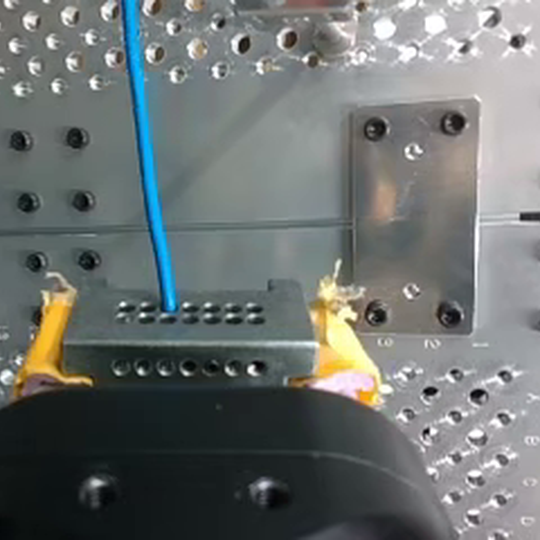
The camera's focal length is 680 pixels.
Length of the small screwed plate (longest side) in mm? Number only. 98
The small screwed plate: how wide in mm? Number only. 51
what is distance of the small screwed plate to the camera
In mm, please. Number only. 292
